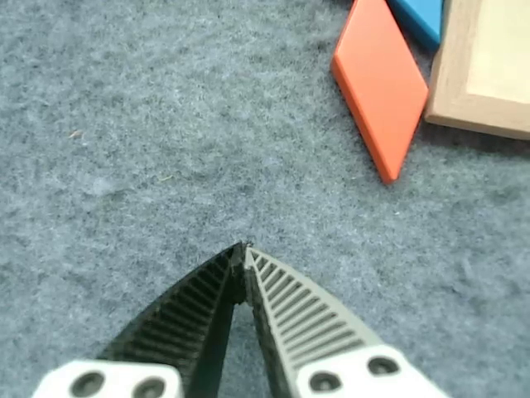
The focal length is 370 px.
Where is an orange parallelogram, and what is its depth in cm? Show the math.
Position in the image: (374, 68)
Edges: (347, 103), (418, 70)
Size in pixels = √((418 - 347)² + (103 - 70)²) = 78 px
True size ≈ 2.6 cm
Distance = focal length × true size / size in pixels = 370 × 2.6 / 78 = 12.3 cm
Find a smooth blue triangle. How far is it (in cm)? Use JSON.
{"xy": [418, 16], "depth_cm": 12.9}
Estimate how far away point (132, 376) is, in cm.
7.2
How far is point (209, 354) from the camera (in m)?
0.088
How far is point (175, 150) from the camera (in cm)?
13.8
